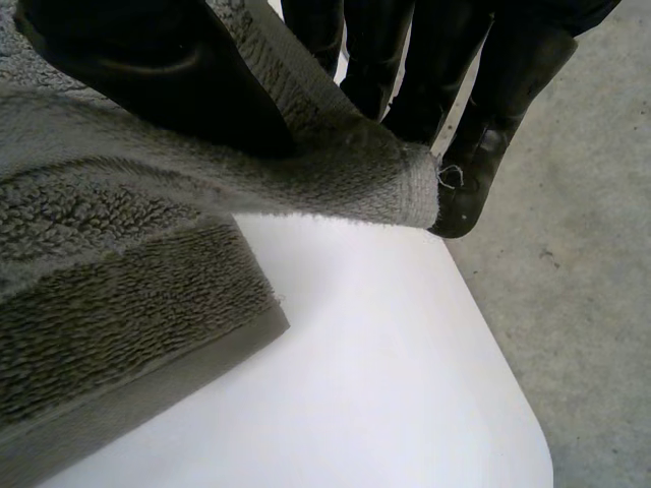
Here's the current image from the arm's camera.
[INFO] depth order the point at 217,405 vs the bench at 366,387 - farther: The bench at 366,387
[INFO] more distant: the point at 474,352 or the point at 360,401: The point at 474,352
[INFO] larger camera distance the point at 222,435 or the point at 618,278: The point at 618,278
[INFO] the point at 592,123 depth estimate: 449 mm
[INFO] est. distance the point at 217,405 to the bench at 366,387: 113 mm
